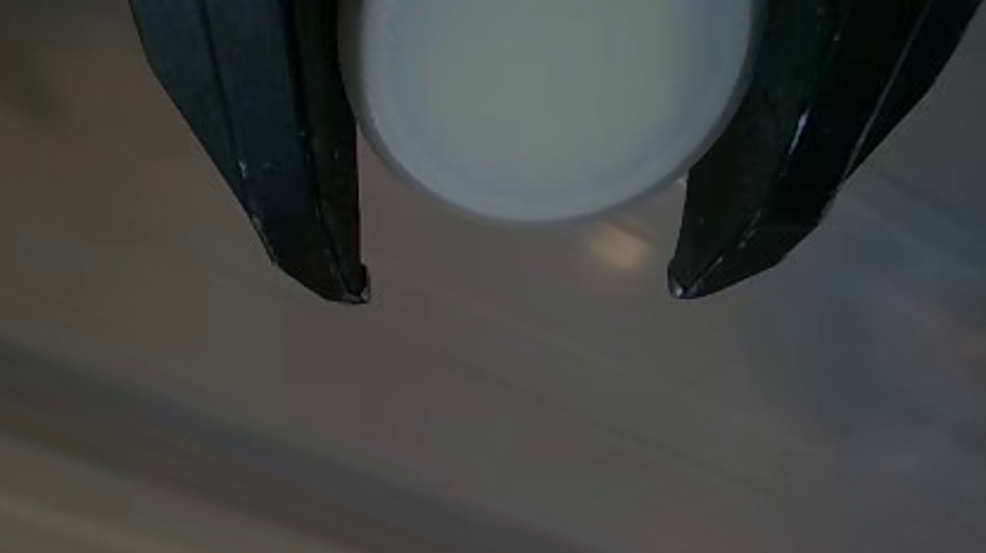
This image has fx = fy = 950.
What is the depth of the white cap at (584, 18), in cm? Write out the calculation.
Real size ≈ 3.3 cm
Endpoints: (343, 18), (761, 18)
Size in pixels = 761 - 343 = 418 px
Distance = focal length * real size / size in pixels = 950 * 3.3 / 418 = 7.5 cm
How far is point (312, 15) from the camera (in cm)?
7.1
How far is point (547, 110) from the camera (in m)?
0.08
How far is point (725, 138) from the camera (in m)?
0.09
